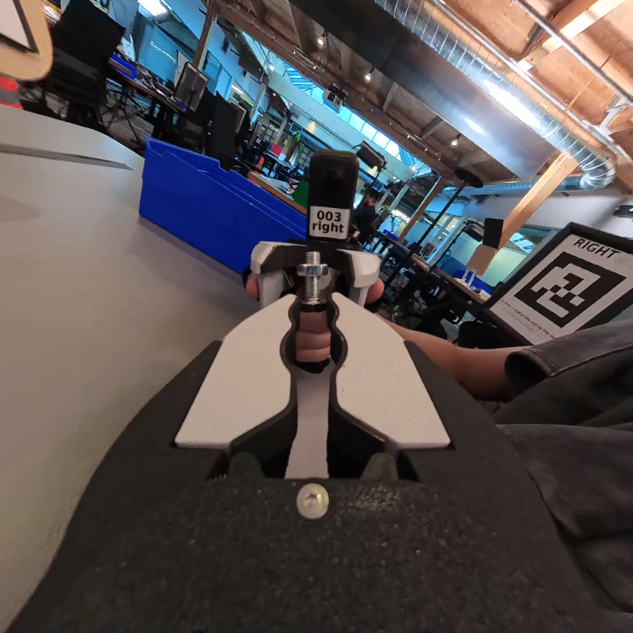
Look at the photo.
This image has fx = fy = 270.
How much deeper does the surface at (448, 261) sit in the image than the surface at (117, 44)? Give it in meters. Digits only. 1.09
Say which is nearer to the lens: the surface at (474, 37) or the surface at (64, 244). surface at (64, 244)
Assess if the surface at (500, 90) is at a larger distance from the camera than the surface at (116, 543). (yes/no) Yes
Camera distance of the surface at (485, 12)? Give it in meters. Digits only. 2.90
